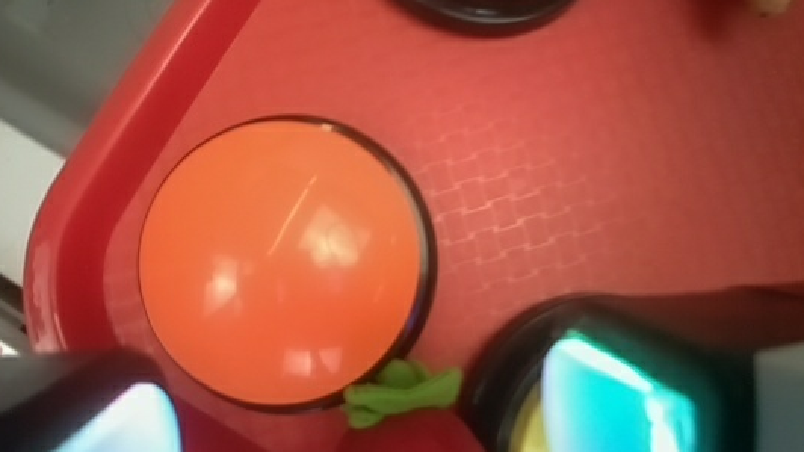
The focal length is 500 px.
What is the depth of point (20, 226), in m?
0.159
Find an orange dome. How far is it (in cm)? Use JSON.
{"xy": [281, 262], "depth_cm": 12.1}
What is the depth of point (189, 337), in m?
0.119
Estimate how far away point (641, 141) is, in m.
0.166
